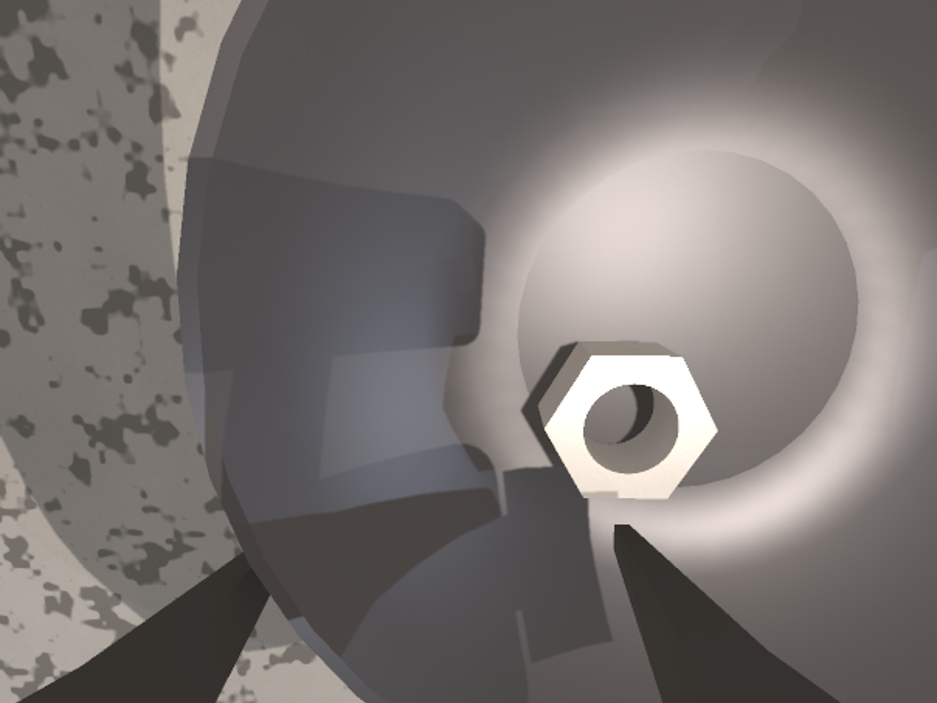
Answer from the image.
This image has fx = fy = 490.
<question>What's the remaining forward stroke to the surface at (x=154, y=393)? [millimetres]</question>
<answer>About 26 mm.</answer>
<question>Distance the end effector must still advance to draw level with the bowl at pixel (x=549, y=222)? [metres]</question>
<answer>About 0.022 m.</answer>
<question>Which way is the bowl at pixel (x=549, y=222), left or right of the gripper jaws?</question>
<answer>Right.</answer>
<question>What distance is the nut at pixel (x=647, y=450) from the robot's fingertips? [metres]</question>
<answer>About 0.049 m.</answer>
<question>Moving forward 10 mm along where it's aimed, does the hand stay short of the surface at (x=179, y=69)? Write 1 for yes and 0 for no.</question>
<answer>1</answer>
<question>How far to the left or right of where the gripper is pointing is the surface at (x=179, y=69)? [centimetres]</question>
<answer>5.9 cm left.</answer>
